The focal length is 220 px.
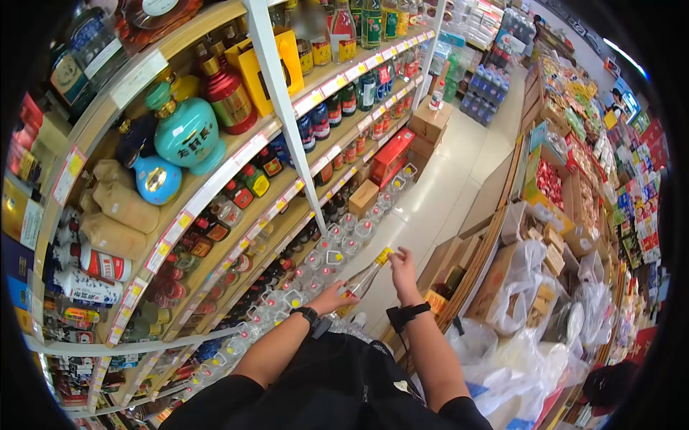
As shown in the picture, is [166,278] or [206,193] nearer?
[206,193]

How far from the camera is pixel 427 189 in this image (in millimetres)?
2913

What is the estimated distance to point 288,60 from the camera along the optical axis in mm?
387

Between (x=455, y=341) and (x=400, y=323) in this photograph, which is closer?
(x=400, y=323)

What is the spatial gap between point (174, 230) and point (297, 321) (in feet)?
1.193

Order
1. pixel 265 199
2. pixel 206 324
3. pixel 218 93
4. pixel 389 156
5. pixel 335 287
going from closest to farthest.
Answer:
pixel 218 93, pixel 335 287, pixel 265 199, pixel 206 324, pixel 389 156

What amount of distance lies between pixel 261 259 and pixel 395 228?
1206 millimetres

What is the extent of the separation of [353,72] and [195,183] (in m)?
0.516

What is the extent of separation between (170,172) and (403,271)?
1.880 ft

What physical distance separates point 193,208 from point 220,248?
286 mm

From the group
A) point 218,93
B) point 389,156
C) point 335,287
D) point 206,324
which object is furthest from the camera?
point 389,156

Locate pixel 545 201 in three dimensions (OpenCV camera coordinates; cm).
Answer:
(90.1, -7.4, 63.8)

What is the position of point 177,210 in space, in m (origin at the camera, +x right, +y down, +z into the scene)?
(-0.361, -0.018, 0.395)

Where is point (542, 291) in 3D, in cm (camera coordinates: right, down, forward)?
(88.3, 32.0, 60.4)

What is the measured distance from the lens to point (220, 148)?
0.414 m

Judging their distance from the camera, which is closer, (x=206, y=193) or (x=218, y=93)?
(x=218, y=93)

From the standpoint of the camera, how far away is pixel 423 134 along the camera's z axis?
1.248 m

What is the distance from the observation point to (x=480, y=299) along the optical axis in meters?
0.676

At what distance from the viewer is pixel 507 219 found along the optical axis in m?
0.783

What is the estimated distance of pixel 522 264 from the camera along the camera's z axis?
0.627m

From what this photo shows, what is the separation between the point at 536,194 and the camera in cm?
65.8

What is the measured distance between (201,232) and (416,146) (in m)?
1.375

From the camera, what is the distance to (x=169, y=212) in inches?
15.51
